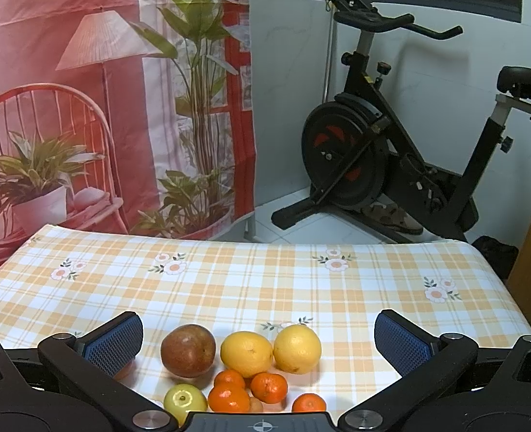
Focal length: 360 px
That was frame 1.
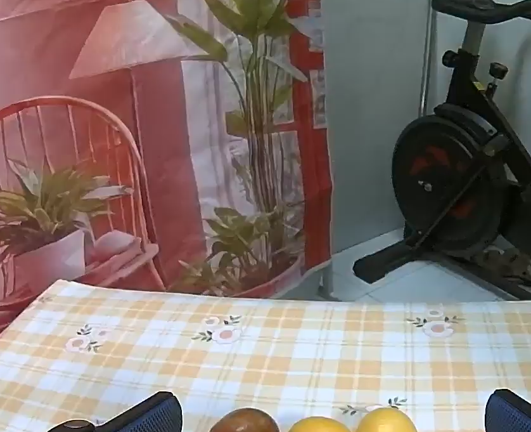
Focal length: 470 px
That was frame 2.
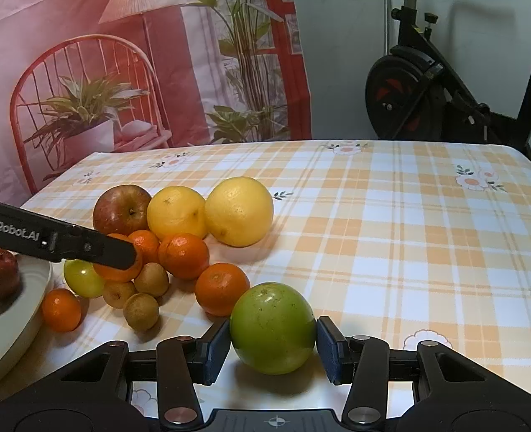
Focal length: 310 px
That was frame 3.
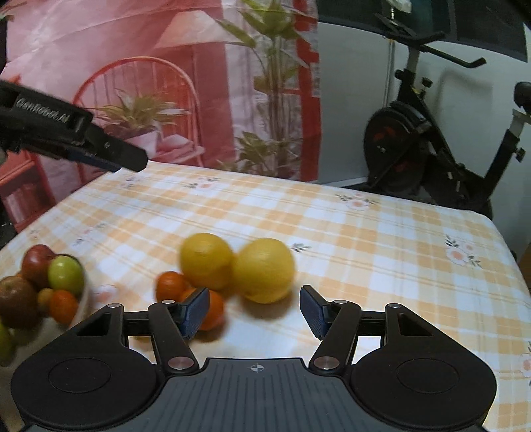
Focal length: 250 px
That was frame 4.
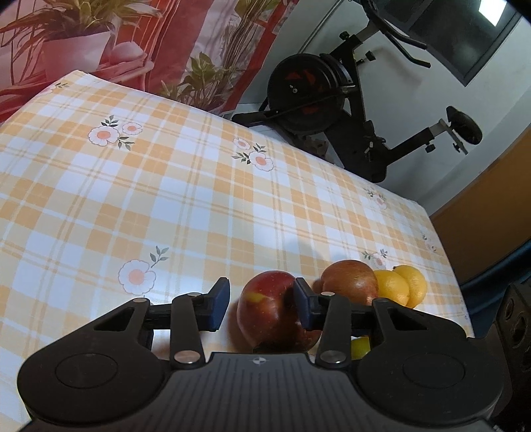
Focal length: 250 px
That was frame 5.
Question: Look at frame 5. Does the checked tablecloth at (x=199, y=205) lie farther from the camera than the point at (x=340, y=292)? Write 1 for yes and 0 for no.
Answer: 1

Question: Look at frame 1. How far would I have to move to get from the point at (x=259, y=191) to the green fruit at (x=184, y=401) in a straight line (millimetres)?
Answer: about 1418 millimeters

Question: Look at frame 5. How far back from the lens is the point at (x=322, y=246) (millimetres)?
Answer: about 301 millimeters

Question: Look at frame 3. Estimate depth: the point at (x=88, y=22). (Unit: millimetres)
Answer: about 576 millimeters

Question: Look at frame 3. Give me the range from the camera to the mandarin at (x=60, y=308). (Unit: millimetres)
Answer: about 200 millimeters

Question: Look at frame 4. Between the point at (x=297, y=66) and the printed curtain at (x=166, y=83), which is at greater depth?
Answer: the point at (x=297, y=66)

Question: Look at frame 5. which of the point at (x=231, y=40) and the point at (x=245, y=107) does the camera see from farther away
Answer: the point at (x=245, y=107)

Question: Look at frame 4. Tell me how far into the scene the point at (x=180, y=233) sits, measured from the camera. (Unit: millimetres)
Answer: about 329 millimeters

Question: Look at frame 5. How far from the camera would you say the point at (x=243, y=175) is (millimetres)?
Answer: about 305 millimeters

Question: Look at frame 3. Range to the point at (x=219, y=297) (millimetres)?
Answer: about 190 millimeters

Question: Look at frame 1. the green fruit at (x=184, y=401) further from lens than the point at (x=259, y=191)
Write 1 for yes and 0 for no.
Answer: 0

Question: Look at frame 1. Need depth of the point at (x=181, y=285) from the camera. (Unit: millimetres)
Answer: about 546 millimeters

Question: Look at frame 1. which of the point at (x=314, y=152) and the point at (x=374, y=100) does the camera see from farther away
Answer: the point at (x=314, y=152)

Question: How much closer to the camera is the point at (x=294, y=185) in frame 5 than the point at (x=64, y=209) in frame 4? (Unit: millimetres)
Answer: 89 millimeters

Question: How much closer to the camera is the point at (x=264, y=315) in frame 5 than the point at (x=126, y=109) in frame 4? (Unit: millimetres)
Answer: 447 millimeters

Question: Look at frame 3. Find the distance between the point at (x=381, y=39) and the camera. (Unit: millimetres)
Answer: about 1343 millimeters

